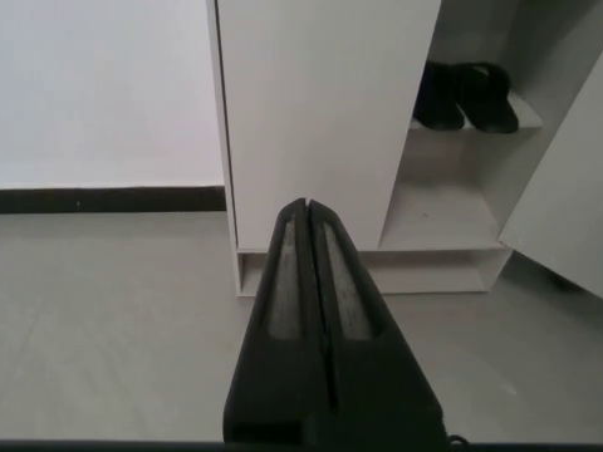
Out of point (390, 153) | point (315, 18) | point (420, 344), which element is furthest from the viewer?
point (420, 344)

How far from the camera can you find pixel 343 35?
456 mm

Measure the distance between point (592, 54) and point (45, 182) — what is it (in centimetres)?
98.3

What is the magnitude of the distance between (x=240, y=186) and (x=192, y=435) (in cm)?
37.7

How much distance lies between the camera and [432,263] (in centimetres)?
85.4

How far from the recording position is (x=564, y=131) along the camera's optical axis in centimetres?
58.2

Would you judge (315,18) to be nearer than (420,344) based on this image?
Yes

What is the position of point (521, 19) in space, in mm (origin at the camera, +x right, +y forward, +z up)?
(359, 701, 338)

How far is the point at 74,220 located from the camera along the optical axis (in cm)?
89.2

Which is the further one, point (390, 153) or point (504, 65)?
point (504, 65)

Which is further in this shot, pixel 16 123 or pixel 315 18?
pixel 16 123

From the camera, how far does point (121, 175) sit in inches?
34.08

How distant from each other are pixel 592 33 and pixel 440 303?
48.6 centimetres

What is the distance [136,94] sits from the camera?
0.752 m

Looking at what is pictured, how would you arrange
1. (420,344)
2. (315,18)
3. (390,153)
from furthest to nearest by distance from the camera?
(420,344) > (390,153) > (315,18)

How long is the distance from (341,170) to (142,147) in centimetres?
46.0

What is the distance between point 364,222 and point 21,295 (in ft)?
2.177

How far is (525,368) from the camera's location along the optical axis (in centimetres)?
73.0

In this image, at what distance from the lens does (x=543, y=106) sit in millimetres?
644

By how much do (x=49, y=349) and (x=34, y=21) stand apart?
21.93 inches

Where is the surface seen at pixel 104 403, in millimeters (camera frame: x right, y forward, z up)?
(-313, 629, -283)

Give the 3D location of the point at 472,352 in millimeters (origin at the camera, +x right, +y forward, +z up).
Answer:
(301, 745, -223)

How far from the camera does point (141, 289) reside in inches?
30.85
